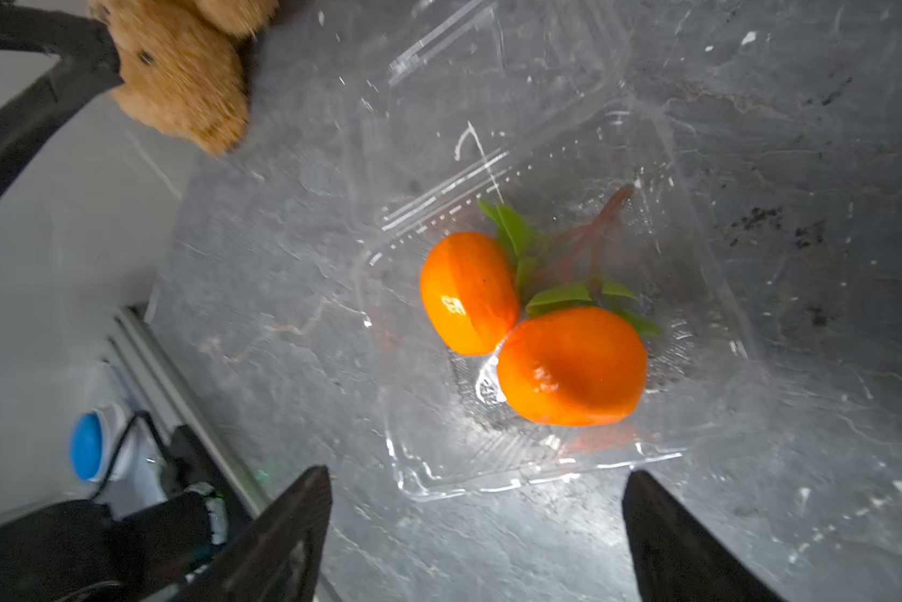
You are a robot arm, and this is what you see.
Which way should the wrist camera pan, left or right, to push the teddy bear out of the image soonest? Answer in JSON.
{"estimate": "right"}
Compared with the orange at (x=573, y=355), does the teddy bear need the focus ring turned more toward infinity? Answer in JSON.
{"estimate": "yes"}
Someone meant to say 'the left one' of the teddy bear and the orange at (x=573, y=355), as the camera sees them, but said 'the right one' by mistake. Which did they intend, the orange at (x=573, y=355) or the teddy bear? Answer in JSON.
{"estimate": "the teddy bear"}
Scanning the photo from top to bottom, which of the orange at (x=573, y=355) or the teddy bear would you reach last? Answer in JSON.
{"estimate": "the orange"}
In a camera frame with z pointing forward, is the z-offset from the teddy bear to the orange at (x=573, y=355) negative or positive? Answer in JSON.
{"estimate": "negative"}
